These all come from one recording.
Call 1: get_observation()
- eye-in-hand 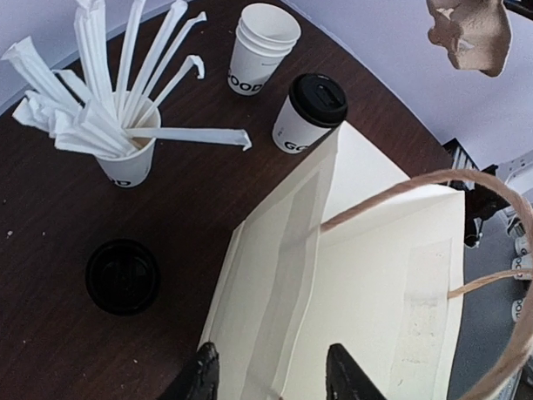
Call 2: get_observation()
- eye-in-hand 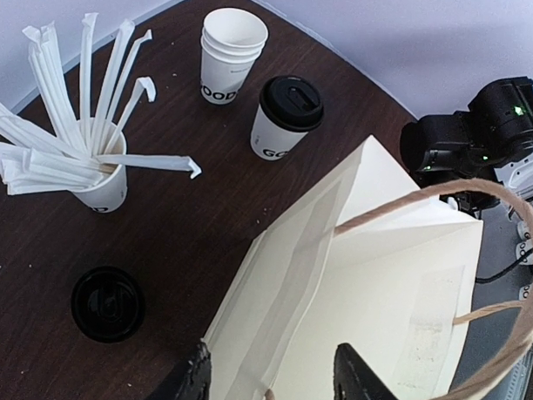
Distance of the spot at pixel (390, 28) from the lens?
~54.4 centimetres.
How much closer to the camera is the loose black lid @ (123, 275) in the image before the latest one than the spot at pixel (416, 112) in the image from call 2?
36.1 centimetres.
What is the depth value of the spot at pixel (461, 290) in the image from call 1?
~17.5 centimetres.
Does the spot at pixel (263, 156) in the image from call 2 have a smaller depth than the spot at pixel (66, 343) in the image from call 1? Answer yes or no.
No.
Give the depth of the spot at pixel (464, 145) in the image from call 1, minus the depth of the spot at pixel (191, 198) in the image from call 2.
26.3 centimetres.
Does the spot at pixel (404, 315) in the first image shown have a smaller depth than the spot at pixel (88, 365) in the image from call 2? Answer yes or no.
Yes.
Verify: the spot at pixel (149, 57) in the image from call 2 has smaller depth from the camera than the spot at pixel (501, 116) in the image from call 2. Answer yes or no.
No.
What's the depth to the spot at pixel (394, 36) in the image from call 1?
~58.1 centimetres.
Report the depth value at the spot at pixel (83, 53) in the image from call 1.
~22.7 centimetres.
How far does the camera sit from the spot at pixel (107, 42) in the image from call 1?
~42.9 centimetres.
